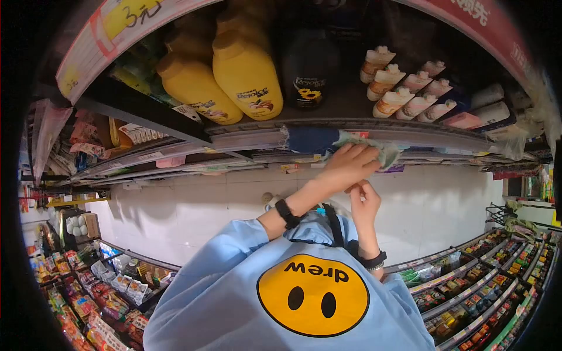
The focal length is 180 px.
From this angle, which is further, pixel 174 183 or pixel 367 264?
pixel 174 183

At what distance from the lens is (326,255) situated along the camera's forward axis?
0.321m

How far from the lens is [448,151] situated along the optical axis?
1.735 feet

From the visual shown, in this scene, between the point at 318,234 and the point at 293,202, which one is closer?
the point at 293,202

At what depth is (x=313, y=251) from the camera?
33.7 cm

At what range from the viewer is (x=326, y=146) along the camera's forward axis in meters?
0.344

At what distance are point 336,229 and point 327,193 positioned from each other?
0.179 meters

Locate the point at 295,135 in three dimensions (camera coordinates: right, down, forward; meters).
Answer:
(0.004, -0.088, 0.338)

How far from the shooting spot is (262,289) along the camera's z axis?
0.706 ft

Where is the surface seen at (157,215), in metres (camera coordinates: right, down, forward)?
(-1.444, 0.365, 1.485)

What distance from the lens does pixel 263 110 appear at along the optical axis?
10.73 inches

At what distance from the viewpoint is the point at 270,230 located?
342 millimetres

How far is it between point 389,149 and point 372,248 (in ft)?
0.715

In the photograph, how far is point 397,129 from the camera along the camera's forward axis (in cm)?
32.2

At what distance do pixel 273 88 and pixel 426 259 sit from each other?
1892 mm

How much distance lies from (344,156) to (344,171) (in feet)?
0.094

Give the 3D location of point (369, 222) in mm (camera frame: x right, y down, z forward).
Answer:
(159, 85, 346)

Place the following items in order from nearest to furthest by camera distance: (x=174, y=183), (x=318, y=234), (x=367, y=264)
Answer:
(x=367, y=264) → (x=318, y=234) → (x=174, y=183)

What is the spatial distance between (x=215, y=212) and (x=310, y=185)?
1335mm

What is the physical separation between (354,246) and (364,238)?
0.074 metres

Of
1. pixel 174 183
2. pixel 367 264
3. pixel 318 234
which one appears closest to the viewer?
pixel 367 264

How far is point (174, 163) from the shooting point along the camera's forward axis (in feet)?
1.983

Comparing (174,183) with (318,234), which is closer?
(318,234)
